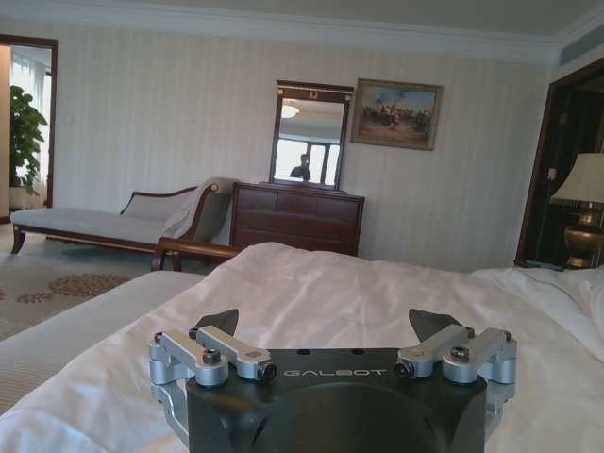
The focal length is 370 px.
Prompt: Depth reading at the spot at <207, 302>?
Response: Close to 2.9 feet.

Prompt: In this picture, how far from the camera is the spot at <3, 218>?
Response: The depth is 14.0 feet.

Prompt: Depth estimate for the spot at <493, 144>, please.
Response: 11.4 feet from the camera.

Prompt: i need the depth for the spot at <85, 318>
Response: Somewhere near 3.8 feet.

Prompt: Is the spot at <387, 193> less than 7 feet out from the lens? Answer yes or no.
Response: no

